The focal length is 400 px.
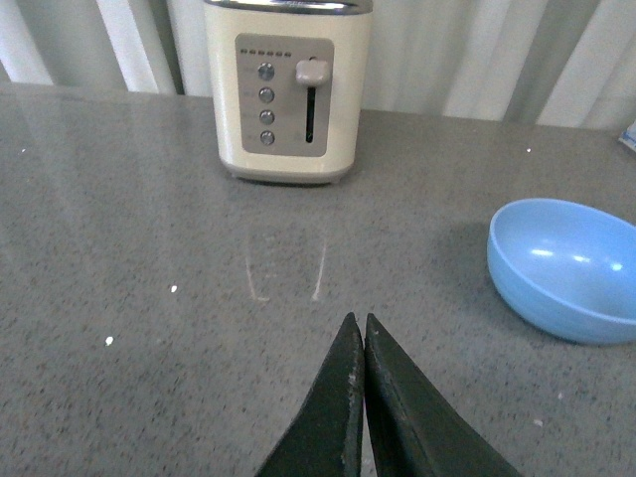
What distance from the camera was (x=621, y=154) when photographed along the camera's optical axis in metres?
0.602

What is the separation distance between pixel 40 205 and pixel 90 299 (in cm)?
18.1

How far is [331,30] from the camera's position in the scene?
34.0 centimetres

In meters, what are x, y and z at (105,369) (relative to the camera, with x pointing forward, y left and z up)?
(0.266, 0.143, -0.084)

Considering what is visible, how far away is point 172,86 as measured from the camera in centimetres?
65.9

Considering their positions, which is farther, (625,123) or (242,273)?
(625,123)

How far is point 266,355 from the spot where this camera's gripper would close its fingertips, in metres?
0.195

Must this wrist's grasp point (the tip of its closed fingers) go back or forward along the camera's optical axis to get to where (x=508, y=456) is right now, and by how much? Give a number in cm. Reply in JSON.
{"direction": "forward", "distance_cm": 12.8}

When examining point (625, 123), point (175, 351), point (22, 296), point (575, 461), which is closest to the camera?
point (575, 461)

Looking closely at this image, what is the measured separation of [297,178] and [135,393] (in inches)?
10.29

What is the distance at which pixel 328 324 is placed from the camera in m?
0.309

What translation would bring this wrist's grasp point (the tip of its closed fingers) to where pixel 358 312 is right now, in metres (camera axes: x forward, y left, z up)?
(0.219, -0.024, -0.034)

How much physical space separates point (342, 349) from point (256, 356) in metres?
0.212

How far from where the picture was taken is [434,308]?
328mm

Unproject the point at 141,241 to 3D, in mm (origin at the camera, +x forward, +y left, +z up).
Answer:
(385, 172, 2)

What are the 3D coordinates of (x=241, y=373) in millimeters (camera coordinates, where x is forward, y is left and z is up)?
(268, 51, -87)

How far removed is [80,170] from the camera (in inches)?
19.13

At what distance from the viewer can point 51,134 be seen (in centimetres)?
56.1

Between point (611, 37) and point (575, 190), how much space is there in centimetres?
22.7

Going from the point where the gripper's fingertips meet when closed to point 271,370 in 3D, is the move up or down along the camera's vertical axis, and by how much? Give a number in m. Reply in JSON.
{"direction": "down", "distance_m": 0.065}

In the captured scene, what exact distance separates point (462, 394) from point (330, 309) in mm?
115

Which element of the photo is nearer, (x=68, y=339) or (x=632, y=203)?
(x=68, y=339)

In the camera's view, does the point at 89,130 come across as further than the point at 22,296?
Yes

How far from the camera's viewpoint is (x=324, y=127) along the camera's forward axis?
39.2 cm

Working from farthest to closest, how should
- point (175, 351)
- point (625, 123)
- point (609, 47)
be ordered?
point (625, 123) → point (609, 47) → point (175, 351)

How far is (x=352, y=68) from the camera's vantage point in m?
0.367

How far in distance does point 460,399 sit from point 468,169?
1.195 ft
